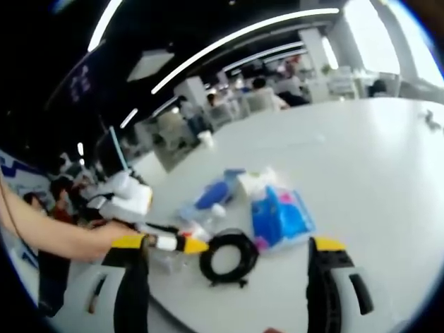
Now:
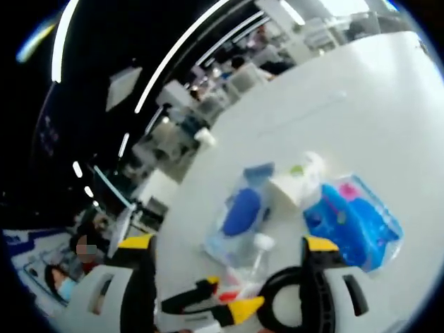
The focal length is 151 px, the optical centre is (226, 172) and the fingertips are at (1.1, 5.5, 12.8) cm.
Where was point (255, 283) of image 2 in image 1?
[205, 232]
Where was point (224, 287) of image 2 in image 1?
[185, 228]
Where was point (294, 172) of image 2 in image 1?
[252, 175]
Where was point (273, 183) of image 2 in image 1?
[239, 181]
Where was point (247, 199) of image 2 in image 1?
[219, 188]
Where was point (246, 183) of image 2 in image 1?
[222, 178]
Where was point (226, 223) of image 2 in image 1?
[199, 201]
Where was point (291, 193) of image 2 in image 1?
[246, 186]
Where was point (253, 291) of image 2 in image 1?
[202, 236]
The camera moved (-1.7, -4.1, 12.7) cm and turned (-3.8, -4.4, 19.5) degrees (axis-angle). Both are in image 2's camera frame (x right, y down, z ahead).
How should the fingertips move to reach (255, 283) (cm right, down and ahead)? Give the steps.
Same point in image 1: (205, 232)
Lens distortion: too large to triangulate
Depth by eye ≈ 15.2 cm
Right of the camera ≈ 3.8 cm
Down from the camera ≈ 14.3 cm
Offset = (right, down, depth) − fingertips = (3.8, 14.3, 15.2) − (1.1, 5.5, 12.8) = (2.7, 8.8, 2.4) cm
Would the fingertips close on that exact spot? no
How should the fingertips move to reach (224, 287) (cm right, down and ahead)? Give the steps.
Same point in image 1: (185, 228)
Lens distortion: too large to triangulate
Depth by eye ≈ 15.5 cm
Right of the camera ≈ -0.2 cm
Down from the camera ≈ 15.0 cm
Offset = (right, down, depth) − fingertips = (-0.2, 15.0, 15.5) − (1.1, 5.5, 12.8) = (-1.3, 9.5, 2.7) cm
Would the fingertips close on that exact spot? no
